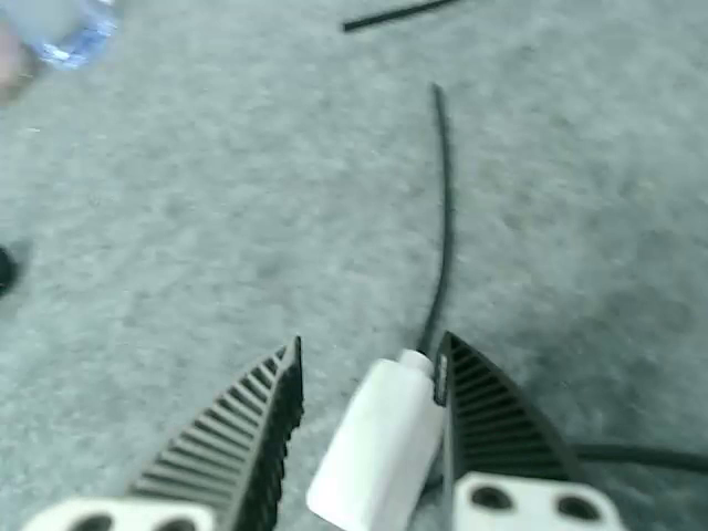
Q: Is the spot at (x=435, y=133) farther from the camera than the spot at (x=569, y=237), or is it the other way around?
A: The spot at (x=435, y=133), I'd say.
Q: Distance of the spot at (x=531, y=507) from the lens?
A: The camera is 6.9cm from the spot at (x=531, y=507).
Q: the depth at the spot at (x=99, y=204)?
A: I'd say 25.2cm.
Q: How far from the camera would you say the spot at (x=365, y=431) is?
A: It's about 14.6cm away.
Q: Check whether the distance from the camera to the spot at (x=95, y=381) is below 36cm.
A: yes
